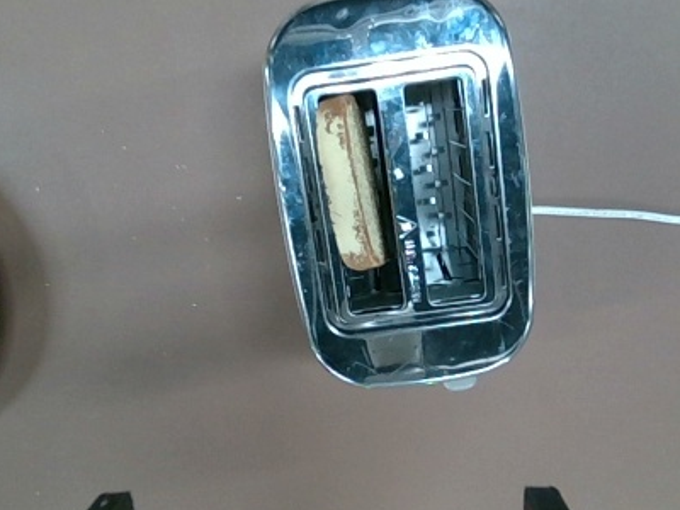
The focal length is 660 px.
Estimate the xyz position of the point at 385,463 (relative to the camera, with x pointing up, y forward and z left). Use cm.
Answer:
(-20.4, 63.9, -4.5)

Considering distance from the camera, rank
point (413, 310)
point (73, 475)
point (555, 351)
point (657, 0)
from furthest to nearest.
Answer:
point (73, 475), point (555, 351), point (657, 0), point (413, 310)

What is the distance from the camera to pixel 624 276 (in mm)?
584

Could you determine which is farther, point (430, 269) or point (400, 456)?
point (400, 456)

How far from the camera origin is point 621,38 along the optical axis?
1.781 feet

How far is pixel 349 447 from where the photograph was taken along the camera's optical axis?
63.8 centimetres

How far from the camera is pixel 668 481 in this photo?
0.62m

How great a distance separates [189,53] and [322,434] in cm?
37.0

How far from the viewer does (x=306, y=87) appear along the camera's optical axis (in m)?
0.39

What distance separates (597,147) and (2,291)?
0.56m

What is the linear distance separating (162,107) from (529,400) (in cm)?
42.9

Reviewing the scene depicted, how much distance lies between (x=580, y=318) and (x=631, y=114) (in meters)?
0.19

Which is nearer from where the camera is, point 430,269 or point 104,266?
point 430,269

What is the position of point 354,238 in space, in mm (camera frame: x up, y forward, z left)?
(10, 411, -10)

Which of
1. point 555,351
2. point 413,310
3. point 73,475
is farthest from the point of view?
point 73,475

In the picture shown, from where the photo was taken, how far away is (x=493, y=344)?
0.42 meters

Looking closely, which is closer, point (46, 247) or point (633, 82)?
point (633, 82)

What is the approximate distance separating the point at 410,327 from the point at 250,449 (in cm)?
29.8

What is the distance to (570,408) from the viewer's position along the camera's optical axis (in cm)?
61.5

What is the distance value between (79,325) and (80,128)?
0.603 feet

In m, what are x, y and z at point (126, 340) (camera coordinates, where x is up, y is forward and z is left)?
(-0.081, 0.631, 0.201)

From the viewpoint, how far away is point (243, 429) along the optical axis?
25.25 inches

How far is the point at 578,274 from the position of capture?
0.59 metres
